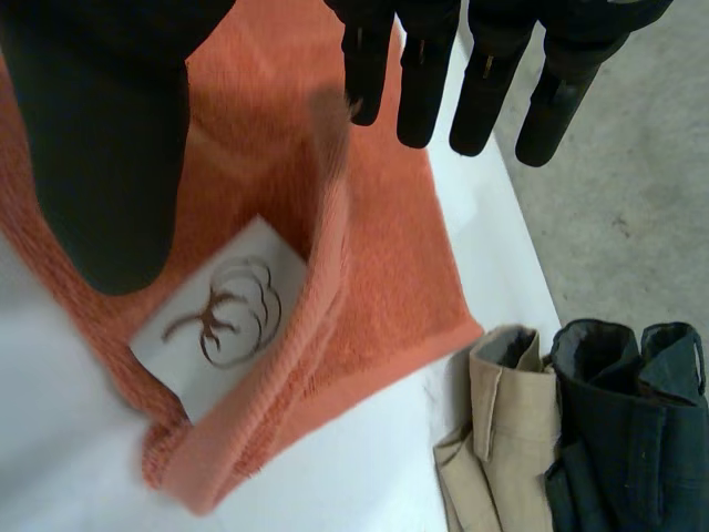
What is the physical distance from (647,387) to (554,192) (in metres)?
0.362

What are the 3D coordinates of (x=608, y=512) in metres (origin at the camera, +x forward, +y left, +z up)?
(0.225, -0.135, -0.130)

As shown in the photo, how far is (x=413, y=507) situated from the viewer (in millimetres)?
239

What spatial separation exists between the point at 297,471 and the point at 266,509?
0.067ft

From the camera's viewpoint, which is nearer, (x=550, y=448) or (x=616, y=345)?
(x=550, y=448)

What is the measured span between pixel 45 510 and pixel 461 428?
244 millimetres

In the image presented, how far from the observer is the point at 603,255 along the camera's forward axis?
21.93 inches

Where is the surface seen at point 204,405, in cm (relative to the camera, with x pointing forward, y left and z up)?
(14.3, 4.8, -4.7)

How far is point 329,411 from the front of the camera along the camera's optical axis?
204 millimetres

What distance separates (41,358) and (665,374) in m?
0.356

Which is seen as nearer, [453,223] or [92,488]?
[92,488]

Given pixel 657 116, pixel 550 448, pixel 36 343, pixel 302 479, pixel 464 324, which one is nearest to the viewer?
pixel 36 343

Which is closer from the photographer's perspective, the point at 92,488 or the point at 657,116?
the point at 92,488

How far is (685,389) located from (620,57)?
37.5 cm

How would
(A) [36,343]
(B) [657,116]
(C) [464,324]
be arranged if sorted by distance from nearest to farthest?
(A) [36,343]
(C) [464,324]
(B) [657,116]

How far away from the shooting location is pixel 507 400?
0.831 ft

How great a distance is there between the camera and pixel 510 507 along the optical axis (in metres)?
0.245

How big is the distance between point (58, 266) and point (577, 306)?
24.14 inches

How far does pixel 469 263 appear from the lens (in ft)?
1.281

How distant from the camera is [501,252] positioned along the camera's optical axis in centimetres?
47.3

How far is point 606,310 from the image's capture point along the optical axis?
57.5 centimetres

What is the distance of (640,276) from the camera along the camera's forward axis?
54.2 centimetres

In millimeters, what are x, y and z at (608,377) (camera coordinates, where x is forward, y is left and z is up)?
(301, -180, -80)
